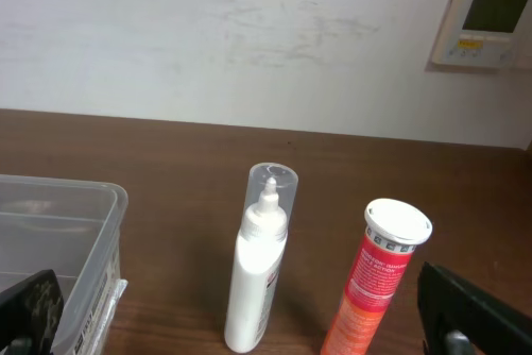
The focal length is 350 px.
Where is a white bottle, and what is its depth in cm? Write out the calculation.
Pixel: (262, 236)
Opposite edges: (234, 260), (277, 270)
Size in the image = sqrt((277 - 234)^2 + (270 - 260)^2) = 44 px
Physical size ≈ 2.9 cm
Distance from the camera = focal length * physical size / size in the image = 350 * 2.9 / 44 = 23.1 cm
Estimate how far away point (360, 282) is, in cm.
20.2
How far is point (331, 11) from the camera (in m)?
0.528
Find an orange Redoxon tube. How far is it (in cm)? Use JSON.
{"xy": [399, 226], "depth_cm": 18.1}
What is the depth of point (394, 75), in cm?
57.2
